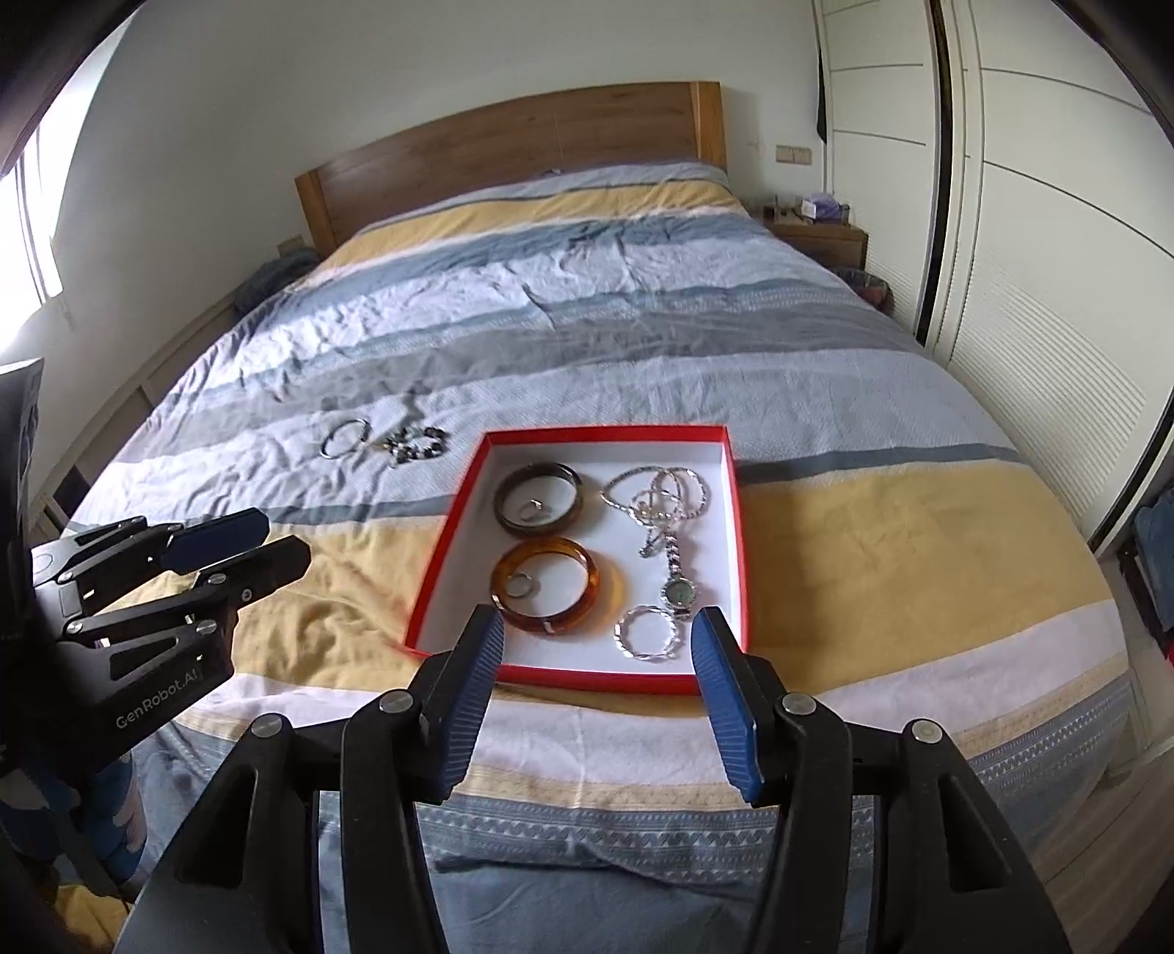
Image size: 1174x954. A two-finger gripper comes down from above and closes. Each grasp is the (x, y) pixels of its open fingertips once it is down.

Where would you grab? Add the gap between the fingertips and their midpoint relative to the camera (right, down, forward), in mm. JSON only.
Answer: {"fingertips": [[708, 525], [759, 523]], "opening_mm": 37, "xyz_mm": [96, 17, 310]}

